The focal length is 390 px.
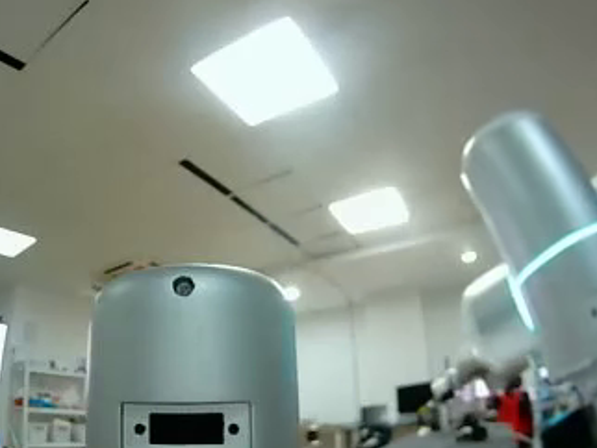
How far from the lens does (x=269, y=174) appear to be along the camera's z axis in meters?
2.984

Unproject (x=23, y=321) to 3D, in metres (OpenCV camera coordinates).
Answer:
(-3.410, 1.106, 3.921)

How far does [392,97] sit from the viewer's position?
236.1 cm

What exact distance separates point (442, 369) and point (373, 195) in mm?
2708

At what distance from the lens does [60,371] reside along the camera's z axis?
3.972 metres

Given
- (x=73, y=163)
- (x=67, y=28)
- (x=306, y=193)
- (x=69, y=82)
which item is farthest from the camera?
(x=306, y=193)

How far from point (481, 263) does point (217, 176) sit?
11.606 ft

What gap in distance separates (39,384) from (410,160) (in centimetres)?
477.9

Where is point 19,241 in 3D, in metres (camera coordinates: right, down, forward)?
(-2.662, 0.055, 3.121)

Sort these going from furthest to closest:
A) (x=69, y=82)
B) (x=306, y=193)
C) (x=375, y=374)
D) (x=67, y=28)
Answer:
(x=375, y=374), (x=306, y=193), (x=69, y=82), (x=67, y=28)

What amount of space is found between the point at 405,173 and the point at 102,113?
7.385 ft

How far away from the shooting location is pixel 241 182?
3.028m

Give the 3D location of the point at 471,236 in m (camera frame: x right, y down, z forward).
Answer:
(1.905, 0.041, 4.020)

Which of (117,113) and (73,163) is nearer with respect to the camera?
(117,113)

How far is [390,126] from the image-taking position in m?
2.611

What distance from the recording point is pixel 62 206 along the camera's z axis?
2.853m

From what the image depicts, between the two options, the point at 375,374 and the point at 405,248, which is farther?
the point at 375,374

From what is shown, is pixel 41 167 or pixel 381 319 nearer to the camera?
pixel 41 167

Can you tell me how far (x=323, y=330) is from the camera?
5.367 m

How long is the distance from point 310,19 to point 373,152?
125.1 cm

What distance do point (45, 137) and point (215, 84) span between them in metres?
1.193

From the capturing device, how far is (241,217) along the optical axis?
3.511 meters

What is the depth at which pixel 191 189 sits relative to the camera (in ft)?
9.884
